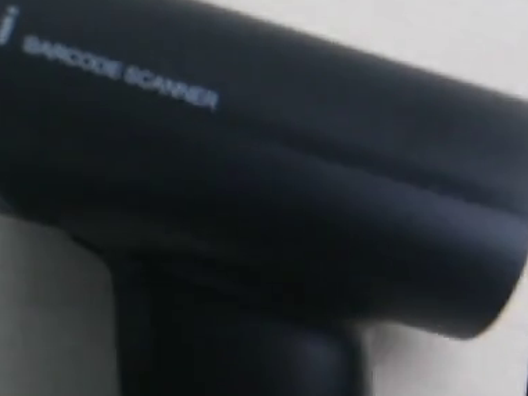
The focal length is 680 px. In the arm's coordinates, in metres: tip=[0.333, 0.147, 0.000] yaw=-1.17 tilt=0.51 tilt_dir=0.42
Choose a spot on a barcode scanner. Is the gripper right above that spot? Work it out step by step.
Barcode scanner: pixel (191, 166)
Going straight down, the gripper lands at: (267, 357)
Error right in the picture ≈ -0.012 m
Error up in the picture ≈ 0.030 m
Picture right, in the arm's axes = (cos(yaw), sin(yaw)) = (cos(-1.17), sin(-1.17)) = (0.390, -0.921)
Picture up, in the arm's axes = (-sin(yaw), cos(yaw)) = (0.921, 0.390)
Move = error right × picture right + error up × picture up = -0.012 × (0.390, -0.921) + 0.030 × (0.921, 0.390) = (0.023, 0.023) m
Target = tip + move = (0.333, 0.147) + (0.023, 0.023) = (0.356, 0.170) m
Length of the move = √(0.023² + 0.023²) = 0.033 m
Lined up (within 0.02 m)? 0.033 ≥ 0.02, so no
